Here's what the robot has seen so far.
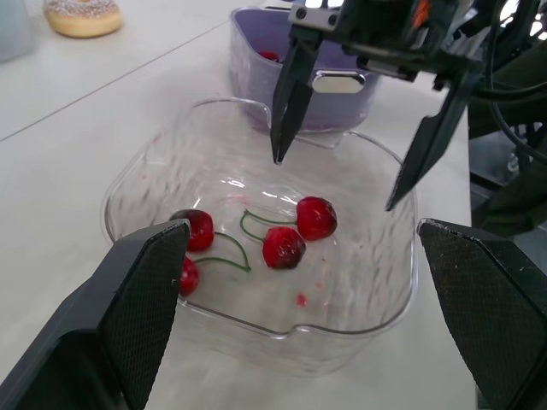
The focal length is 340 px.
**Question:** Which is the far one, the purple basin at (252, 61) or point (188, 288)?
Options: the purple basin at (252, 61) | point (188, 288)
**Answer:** the purple basin at (252, 61)

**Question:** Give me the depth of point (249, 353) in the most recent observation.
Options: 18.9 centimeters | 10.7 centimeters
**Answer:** 18.9 centimeters

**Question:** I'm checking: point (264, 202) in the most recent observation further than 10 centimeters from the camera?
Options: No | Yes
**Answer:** Yes

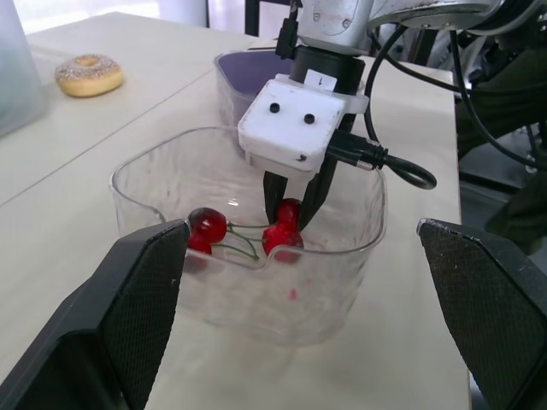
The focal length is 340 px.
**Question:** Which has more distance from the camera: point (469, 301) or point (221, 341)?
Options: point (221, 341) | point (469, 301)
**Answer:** point (221, 341)

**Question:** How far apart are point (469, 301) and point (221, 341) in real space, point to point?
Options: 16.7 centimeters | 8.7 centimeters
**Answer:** 16.7 centimeters

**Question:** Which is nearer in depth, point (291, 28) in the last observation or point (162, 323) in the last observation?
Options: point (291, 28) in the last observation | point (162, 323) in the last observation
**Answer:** point (162, 323) in the last observation

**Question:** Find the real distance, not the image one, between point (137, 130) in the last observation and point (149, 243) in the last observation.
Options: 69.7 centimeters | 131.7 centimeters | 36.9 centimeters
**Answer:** 36.9 centimeters

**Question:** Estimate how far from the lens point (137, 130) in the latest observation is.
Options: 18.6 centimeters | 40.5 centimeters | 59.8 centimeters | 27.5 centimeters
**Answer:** 40.5 centimeters

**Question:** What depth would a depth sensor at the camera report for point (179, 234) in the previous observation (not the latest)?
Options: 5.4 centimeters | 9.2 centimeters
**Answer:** 9.2 centimeters

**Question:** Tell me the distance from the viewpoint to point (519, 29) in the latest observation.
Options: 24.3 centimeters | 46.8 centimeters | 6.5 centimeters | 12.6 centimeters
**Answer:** 24.3 centimeters

